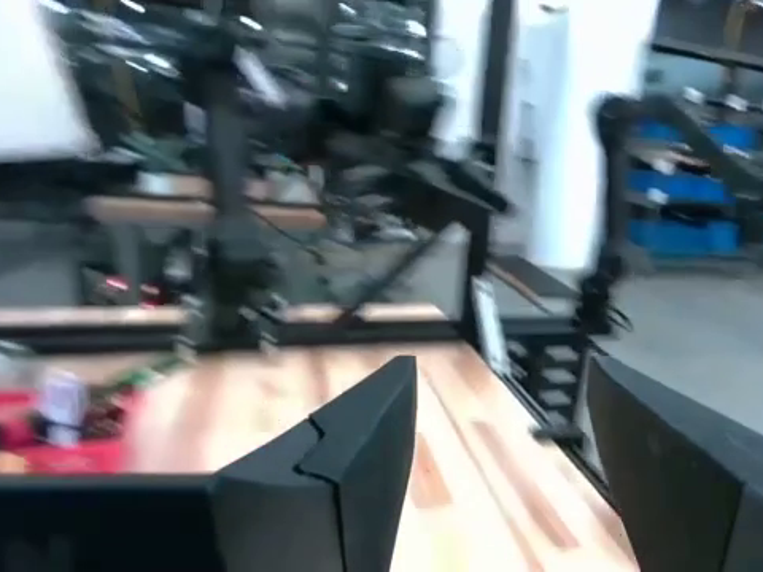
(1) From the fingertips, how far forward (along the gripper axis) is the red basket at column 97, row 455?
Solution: I'd say 24.0 cm.
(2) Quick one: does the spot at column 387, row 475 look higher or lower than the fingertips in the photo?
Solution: In the photo, the spot at column 387, row 475 appears lower than the fingertips.
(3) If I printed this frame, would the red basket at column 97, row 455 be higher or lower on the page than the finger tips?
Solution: In the frame, the red basket at column 97, row 455 appears lower than the finger tips.
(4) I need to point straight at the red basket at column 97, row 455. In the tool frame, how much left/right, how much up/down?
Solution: In the gripper's frame, pointing the fingers straight at the red basket at column 97, row 455 calls for a shift of 30.0 cm to the left and 20.6 cm down.
